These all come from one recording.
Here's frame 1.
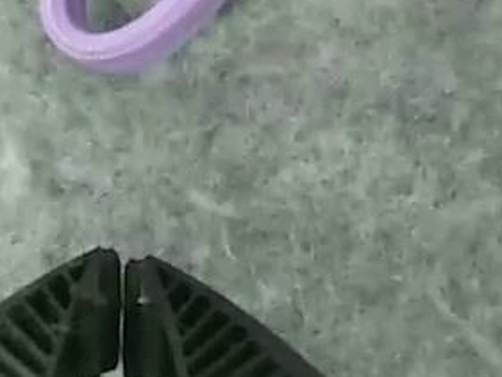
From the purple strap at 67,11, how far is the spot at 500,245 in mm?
I'd say 82 mm.

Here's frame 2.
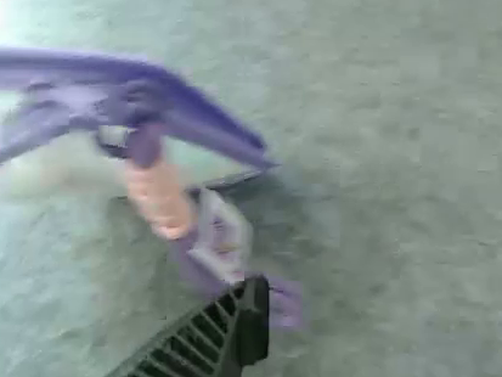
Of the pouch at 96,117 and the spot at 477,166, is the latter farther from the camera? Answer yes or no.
yes

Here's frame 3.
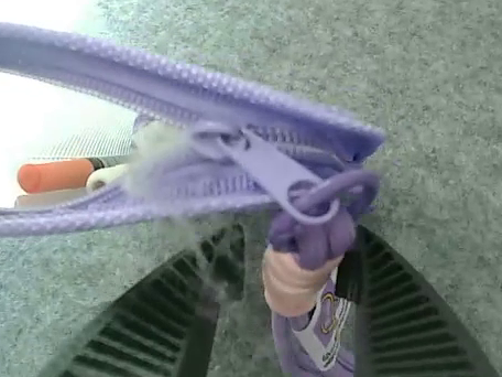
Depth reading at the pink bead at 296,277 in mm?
Depth: 105 mm.

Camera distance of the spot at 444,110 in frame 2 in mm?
The spot at 444,110 in frame 2 sits about 349 mm away.

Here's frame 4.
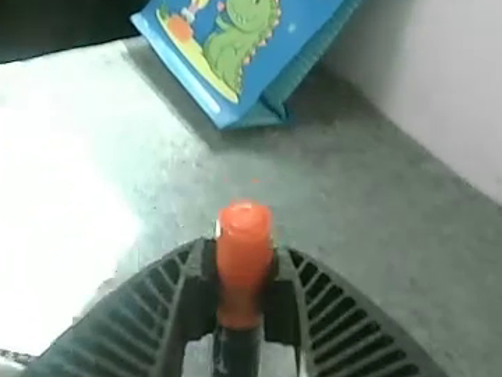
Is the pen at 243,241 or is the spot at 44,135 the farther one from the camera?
The spot at 44,135, it's more distant.

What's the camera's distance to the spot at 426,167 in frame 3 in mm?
Depth: 289 mm.

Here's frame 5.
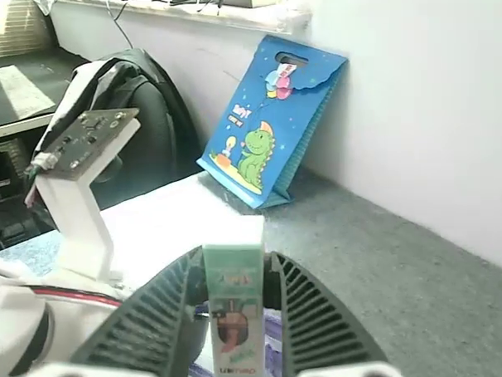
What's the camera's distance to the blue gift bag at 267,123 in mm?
About 609 mm.

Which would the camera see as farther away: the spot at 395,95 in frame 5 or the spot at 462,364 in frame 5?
I'd go with the spot at 395,95 in frame 5.

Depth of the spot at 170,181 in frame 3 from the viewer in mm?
Roughly 95 mm.

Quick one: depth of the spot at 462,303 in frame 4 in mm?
Around 452 mm.

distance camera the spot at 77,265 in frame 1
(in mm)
120 mm from the camera.

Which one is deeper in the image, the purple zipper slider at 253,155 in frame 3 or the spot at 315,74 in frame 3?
The spot at 315,74 in frame 3 is further away.

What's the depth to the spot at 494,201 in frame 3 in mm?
Maybe 275 mm.

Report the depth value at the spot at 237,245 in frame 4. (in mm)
I'd say 119 mm.

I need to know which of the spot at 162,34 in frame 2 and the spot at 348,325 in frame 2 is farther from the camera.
My answer is the spot at 162,34 in frame 2.

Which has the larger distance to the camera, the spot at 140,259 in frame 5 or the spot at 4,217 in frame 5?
The more distant is the spot at 4,217 in frame 5.

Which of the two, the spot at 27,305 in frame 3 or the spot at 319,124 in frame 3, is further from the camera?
My answer is the spot at 27,305 in frame 3.

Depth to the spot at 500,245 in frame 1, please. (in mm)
It's roughly 139 mm from the lens.

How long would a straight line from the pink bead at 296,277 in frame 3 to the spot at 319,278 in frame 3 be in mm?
About 5 mm apart.

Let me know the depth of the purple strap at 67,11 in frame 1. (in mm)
132 mm.

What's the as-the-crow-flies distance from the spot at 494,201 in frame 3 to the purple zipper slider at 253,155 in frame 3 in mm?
Somewhere around 228 mm.

